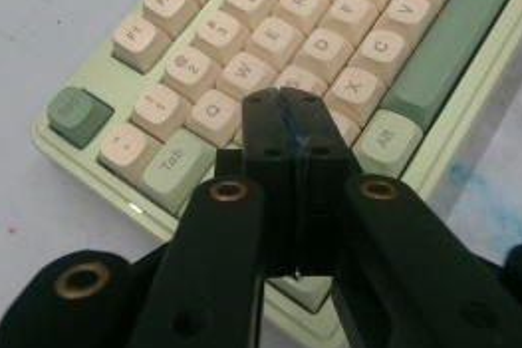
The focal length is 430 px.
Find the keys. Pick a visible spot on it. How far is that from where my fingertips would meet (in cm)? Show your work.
Where the fingertips would meet: at (275, 135), depth ≈ 10.8 cm
Keys: at (272, 42), depth ≈ 16.2 cm
Forward = object depth − fingertip depth = 16.2 − 10.8 = 5.4 cm
Right of the fingertips ≈ 0.1 cm
Down from the fingertips ≈ -3.7 cm
Distance = √(forward² + right² + down²) = √(5.4² + 0.1² + (-3.7)²) = 6.5 cm
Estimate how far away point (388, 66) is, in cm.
15.1
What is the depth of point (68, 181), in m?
0.192
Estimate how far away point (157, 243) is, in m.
0.172
